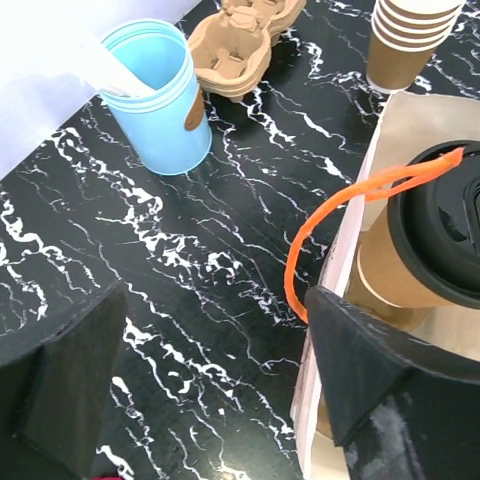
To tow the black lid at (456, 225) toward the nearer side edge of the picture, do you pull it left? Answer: No.
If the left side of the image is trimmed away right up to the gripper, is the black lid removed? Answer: No.
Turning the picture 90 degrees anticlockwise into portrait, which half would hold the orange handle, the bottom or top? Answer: Top.
